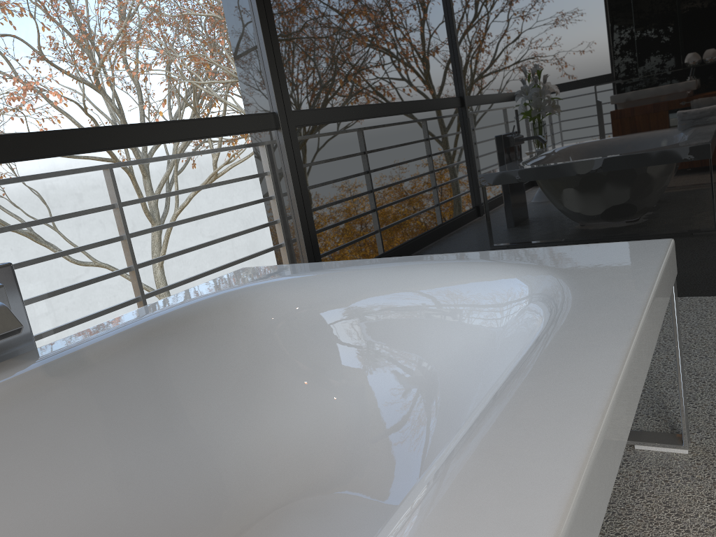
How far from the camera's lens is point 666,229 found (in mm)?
2499

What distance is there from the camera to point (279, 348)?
1.72m

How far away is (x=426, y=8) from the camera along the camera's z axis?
2.77 metres

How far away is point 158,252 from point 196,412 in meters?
16.7

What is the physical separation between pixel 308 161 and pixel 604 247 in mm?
2090

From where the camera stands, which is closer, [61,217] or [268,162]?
[61,217]

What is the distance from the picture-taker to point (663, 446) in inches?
58.3

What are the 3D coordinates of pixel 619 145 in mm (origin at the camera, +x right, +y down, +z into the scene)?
(1060, -471, 2509)

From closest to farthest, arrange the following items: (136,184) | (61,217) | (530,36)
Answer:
(530,36)
(61,217)
(136,184)

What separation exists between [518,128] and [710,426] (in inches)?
60.2

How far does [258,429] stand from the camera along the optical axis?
1618 mm

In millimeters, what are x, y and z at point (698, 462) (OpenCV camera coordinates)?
(777, 457, 1416)

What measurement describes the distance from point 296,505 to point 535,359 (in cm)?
86

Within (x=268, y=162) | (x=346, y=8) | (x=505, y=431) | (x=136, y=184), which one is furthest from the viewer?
(x=136, y=184)

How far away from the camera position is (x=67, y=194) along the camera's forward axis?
12.2 ft

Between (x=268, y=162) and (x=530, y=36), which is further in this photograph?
(x=268, y=162)

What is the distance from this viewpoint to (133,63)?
422 centimetres

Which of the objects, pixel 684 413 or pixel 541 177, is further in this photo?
pixel 541 177

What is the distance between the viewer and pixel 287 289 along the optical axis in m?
1.77

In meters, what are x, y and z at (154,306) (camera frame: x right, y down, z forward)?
(-0.57, 0.12, 1.73)

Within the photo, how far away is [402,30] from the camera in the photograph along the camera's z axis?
9.35 ft

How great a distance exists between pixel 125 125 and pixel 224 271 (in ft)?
7.44

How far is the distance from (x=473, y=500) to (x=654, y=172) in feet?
7.39
